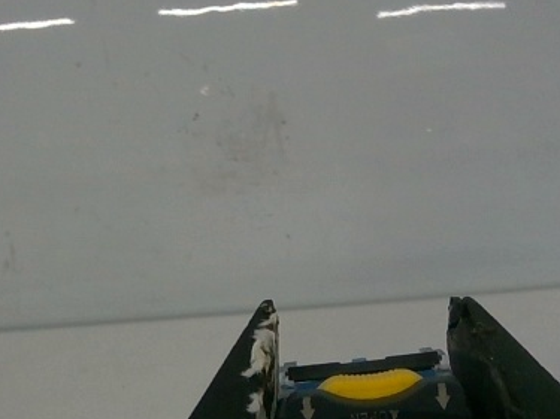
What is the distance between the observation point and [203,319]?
575 millimetres

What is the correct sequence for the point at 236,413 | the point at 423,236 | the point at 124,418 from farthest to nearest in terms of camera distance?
the point at 423,236 → the point at 124,418 → the point at 236,413

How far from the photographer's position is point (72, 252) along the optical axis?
590 mm

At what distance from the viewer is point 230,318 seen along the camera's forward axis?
57.4 centimetres

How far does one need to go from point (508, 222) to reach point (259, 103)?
259mm

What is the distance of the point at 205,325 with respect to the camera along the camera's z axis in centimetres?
57.0

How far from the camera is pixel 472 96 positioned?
1.727 ft

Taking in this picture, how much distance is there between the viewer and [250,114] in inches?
21.23

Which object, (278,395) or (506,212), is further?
(506,212)

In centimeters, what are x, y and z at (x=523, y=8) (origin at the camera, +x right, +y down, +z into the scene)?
(20.8, -17.3, 50.1)

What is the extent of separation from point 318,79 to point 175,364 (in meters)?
0.28

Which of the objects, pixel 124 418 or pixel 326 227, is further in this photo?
pixel 326 227

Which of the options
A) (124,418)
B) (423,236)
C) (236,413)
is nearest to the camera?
(236,413)

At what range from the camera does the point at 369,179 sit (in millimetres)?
554

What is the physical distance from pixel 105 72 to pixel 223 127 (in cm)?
11.2

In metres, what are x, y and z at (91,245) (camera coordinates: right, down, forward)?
(-0.177, 0.034, 0.587)

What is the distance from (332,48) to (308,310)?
0.789 ft

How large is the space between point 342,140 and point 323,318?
16.4 cm

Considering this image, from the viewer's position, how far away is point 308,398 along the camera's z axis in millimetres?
87

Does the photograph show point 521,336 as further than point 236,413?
Yes

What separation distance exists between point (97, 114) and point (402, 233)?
29.8 centimetres

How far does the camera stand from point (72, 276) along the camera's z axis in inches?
23.52

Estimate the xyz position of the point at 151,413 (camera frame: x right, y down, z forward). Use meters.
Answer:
(-0.102, 0.163, 0.496)
